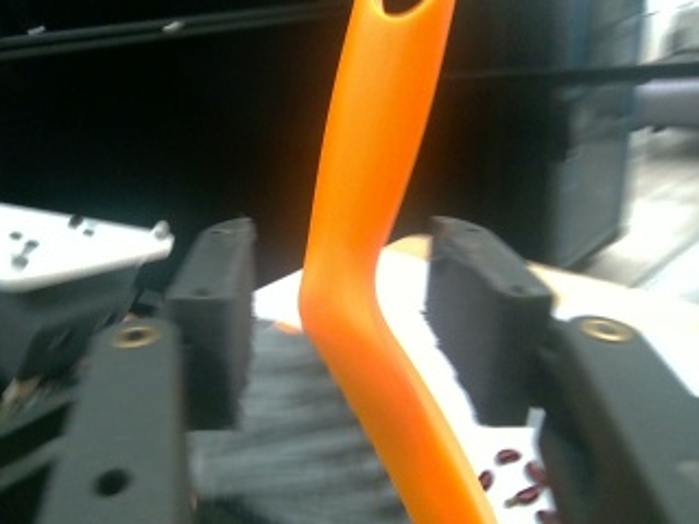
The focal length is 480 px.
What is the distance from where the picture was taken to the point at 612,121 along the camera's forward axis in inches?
67.73

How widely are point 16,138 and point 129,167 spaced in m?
0.223

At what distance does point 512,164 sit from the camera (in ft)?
5.135

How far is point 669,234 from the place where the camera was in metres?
2.126

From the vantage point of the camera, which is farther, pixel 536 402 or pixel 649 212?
pixel 649 212

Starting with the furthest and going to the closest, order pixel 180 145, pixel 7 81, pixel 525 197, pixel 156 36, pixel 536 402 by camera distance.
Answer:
pixel 525 197
pixel 180 145
pixel 156 36
pixel 7 81
pixel 536 402

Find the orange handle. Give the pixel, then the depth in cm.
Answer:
(370, 271), 9.3 cm

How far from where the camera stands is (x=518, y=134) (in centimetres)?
152.6

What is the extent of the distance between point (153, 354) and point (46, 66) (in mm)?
1064

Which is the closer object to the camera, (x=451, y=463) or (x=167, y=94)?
(x=451, y=463)

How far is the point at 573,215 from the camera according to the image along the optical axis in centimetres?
169.1

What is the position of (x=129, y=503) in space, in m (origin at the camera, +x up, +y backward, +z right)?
(-0.023, -0.043, -0.021)

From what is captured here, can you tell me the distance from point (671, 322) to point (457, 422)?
0.830ft

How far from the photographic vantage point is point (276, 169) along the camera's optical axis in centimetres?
128.6

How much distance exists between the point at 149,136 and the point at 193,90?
150 millimetres

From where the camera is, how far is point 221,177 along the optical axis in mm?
1179

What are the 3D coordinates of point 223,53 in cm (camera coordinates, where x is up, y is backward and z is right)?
(49.4, -109.8, -29.8)

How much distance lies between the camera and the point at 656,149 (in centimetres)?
327.7
